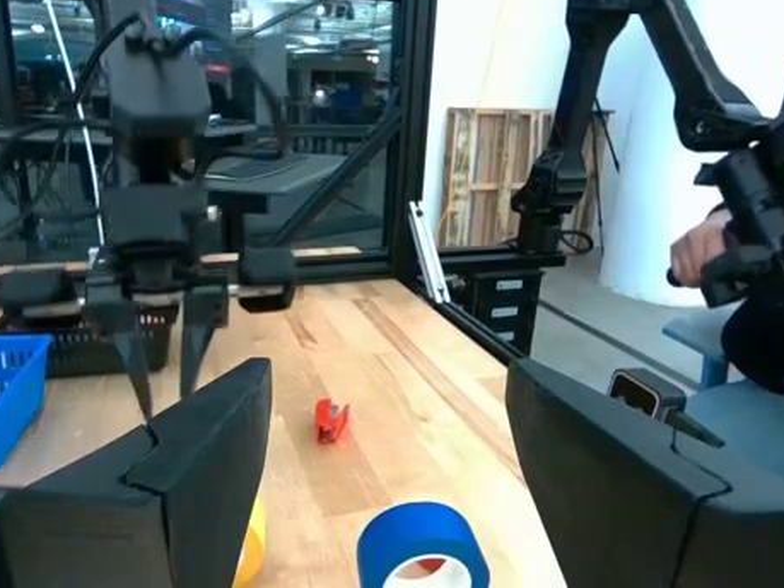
<question>The blue tape roll at (421, 530) — how much sideways and how much up or down to line up?
1: left by 3.0 centimetres, then up by 14.5 centimetres
2: right by 3.0 centimetres, then up by 14.5 centimetres
3: right by 3.0 centimetres, then down by 14.5 centimetres
4: left by 3.0 centimetres, then down by 14.5 centimetres</question>
<answer>3</answer>
<question>In the direction the gripper is pointing, how far off is the blue tape roll at (421, 530)?
1: 11.2 centimetres
2: 7.2 centimetres</question>
<answer>1</answer>
